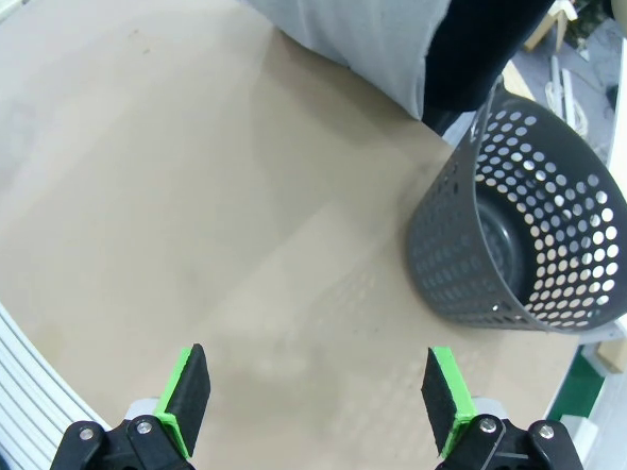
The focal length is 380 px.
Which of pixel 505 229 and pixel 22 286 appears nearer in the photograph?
pixel 22 286

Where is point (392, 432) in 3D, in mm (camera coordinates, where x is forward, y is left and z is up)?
(418, -96, -238)

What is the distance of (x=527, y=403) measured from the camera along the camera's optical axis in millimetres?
457

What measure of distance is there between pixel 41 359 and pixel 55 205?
19.7cm

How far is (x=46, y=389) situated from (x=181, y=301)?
0.689 feet

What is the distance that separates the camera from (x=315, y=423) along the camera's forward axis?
0.41 meters

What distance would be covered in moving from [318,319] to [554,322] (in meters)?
0.29

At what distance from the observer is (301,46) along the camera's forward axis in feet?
1.86

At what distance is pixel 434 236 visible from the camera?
14.95 inches

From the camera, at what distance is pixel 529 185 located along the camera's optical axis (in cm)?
45.6

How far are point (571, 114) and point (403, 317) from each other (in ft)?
7.11

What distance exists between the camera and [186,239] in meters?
0.44

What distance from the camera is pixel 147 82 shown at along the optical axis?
501 millimetres

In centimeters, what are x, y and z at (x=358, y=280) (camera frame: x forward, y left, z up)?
(46.8, -5.5, -5.5)

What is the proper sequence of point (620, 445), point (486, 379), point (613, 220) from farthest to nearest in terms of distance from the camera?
point (620, 445)
point (486, 379)
point (613, 220)

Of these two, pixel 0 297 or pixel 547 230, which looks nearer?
pixel 0 297

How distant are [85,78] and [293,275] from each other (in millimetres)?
440

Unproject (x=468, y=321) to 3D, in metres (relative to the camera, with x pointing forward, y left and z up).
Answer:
(0.420, -0.181, -0.101)

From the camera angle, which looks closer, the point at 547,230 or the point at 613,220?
the point at 613,220

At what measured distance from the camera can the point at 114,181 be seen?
0.45 meters

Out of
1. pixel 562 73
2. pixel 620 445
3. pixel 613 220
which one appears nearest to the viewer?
pixel 613 220

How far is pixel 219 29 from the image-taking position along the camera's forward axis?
1.817 ft
